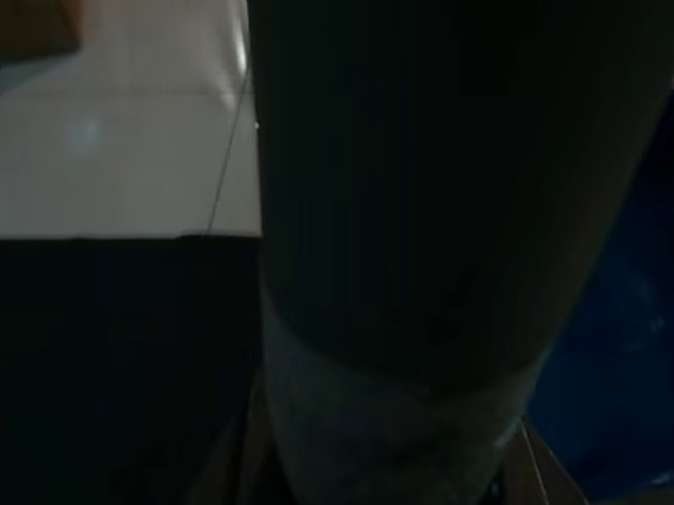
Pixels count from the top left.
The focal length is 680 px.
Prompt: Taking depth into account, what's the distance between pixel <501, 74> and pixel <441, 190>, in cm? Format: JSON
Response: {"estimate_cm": 0.9}

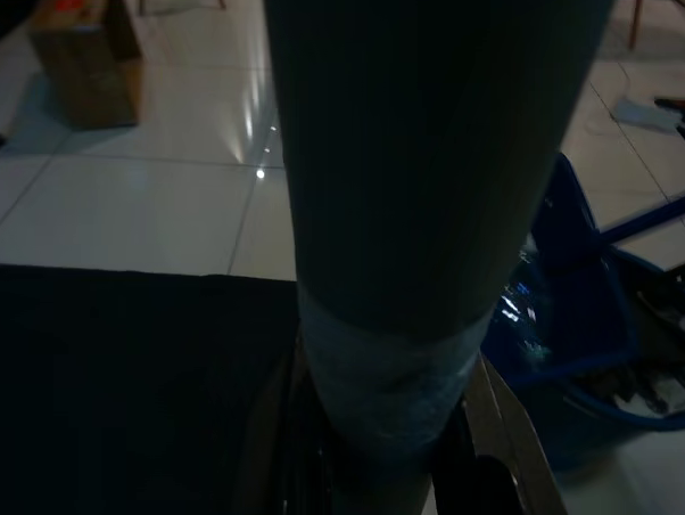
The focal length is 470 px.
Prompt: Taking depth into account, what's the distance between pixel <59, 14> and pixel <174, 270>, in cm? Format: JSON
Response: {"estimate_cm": 66.8}

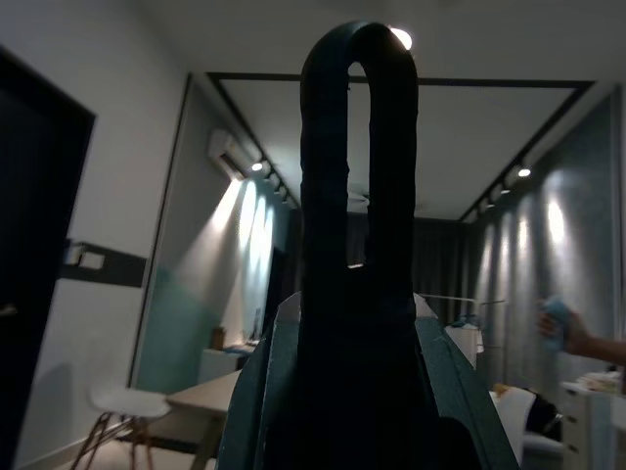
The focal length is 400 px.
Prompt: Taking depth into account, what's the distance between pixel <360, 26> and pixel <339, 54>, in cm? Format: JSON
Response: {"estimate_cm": 0.8}

